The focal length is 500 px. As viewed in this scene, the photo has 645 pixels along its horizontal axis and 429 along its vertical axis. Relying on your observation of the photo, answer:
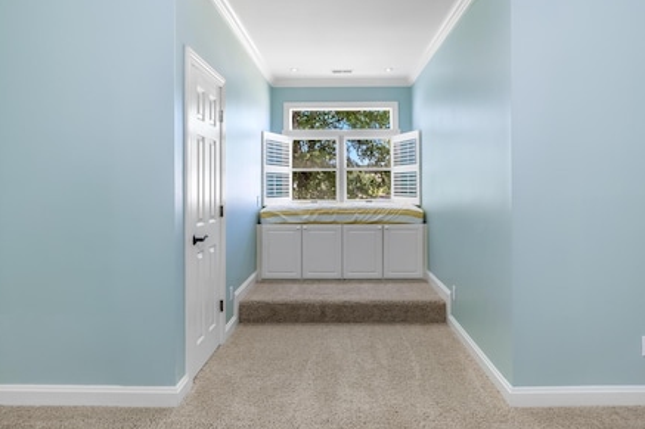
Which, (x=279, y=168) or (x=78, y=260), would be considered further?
(x=279, y=168)

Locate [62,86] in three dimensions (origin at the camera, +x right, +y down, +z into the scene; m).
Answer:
(-1.47, -0.73, 2.88)

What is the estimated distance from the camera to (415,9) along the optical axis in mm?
4009

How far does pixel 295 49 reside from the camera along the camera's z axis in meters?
5.13

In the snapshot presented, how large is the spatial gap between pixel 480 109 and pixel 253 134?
275cm

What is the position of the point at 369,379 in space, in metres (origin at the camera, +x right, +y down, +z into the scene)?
(0.31, 1.06, 3.23)

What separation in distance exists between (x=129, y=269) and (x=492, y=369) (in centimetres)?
229

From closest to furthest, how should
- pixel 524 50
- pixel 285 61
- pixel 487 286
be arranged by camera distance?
pixel 524 50
pixel 487 286
pixel 285 61

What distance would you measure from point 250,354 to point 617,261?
2533 millimetres

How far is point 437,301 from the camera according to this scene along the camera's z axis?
4.54 m

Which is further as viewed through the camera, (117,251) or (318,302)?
(318,302)

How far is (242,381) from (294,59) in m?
3.61

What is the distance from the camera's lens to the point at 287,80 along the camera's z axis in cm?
650

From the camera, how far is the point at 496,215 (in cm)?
306

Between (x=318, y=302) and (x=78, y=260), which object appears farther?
(x=318, y=302)

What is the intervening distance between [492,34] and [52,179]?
2.78 metres

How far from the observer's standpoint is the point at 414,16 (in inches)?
165

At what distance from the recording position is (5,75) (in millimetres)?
2889

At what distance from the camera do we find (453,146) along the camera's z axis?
168 inches

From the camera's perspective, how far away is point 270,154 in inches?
241

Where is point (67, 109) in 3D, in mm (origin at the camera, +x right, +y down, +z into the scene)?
(-1445, -597, 2891)

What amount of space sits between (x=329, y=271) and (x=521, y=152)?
315cm

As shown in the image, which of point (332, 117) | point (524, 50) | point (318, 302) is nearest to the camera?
point (524, 50)
